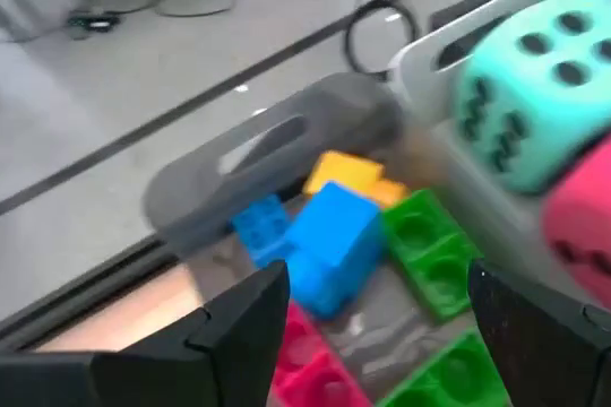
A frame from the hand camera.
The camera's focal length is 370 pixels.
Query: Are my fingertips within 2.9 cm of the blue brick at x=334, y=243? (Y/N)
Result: N
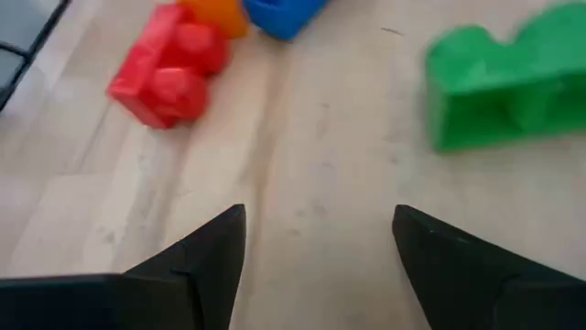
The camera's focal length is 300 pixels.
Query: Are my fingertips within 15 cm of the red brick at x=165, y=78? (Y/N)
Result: Y
